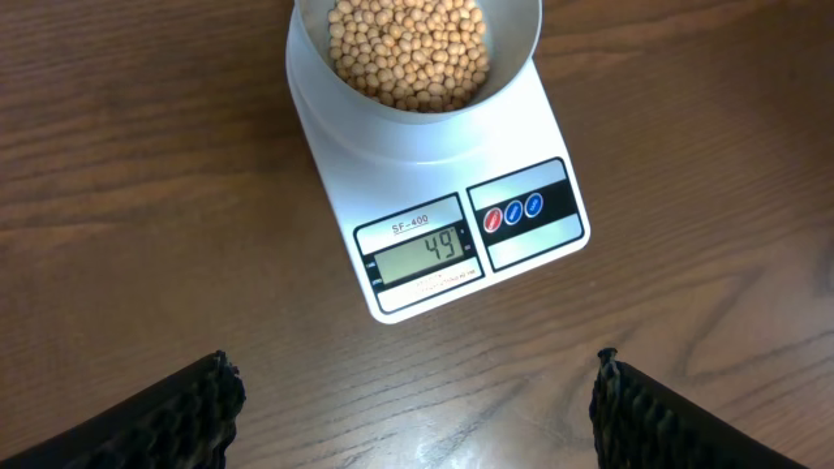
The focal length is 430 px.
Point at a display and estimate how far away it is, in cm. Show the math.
Position in the image: (433, 249)
Edge pixels: (380, 270), (459, 240)
Apparent size = √((459 - 380)² + (270 - 240)²) = 85 px
Actual size ≈ 5.1 cm
Distance from the camera = focal length · actual size / apparent size = 430 · 5.1 / 85 = 25.8 cm
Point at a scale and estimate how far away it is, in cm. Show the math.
Position in the image: (452, 189)
Edge pixels: (321, 174), (545, 94)
Apparent size = √((545 - 321)² + (174 - 94)²) = 238 px
Actual size ≈ 15.1 cm
Distance from the camera = focal length · actual size / apparent size = 430 · 15.1 / 238 = 27.3 cm
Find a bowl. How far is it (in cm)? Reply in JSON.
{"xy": [514, 31], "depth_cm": 22.7}
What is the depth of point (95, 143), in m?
0.249
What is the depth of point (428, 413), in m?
0.266
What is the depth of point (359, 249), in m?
0.248
